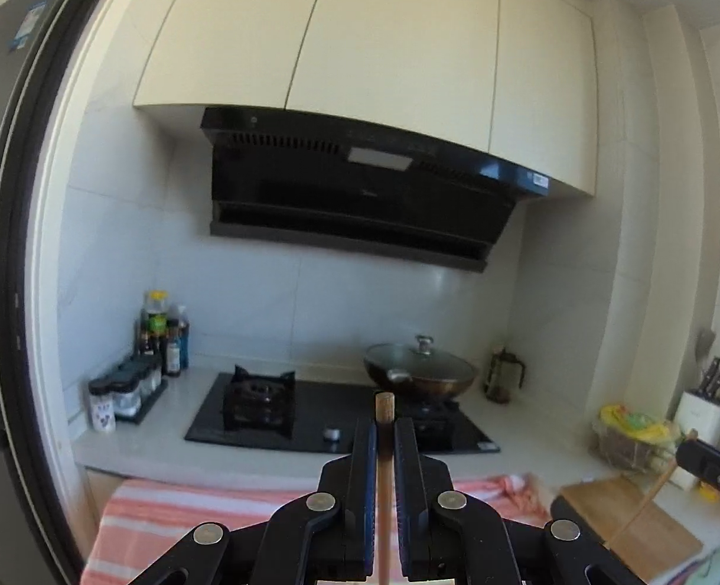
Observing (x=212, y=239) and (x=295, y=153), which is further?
(x=212, y=239)

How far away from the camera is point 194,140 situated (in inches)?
39.78

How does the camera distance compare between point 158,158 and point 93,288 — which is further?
point 158,158

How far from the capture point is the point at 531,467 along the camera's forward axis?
72.0 centimetres

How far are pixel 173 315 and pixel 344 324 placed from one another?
0.552 metres

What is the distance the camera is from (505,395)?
1.170 m

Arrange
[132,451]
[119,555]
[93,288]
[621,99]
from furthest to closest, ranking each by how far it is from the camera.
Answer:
[621,99] → [93,288] → [132,451] → [119,555]

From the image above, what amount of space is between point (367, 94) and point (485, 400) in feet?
3.337

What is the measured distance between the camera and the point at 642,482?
0.612 meters

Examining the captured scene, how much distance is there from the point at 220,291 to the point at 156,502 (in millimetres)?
717

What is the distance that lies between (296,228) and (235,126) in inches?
14.98

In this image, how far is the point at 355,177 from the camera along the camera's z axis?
95.4 centimetres

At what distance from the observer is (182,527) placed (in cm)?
46.4

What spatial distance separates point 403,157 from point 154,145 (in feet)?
2.251

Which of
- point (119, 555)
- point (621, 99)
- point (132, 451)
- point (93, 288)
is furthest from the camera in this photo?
point (621, 99)

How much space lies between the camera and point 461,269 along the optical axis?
116.5 centimetres

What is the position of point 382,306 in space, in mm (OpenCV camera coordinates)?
(74, 48, 1211)

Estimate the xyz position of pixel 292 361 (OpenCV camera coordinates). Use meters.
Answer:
(-0.224, 0.226, 1.177)

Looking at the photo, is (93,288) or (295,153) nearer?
(93,288)

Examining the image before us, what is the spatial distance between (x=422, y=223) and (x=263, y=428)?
709 millimetres

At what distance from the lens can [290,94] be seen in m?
0.724

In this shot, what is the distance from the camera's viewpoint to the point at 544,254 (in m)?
1.119

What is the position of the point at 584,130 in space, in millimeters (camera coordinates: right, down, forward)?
(650, -507, 860)
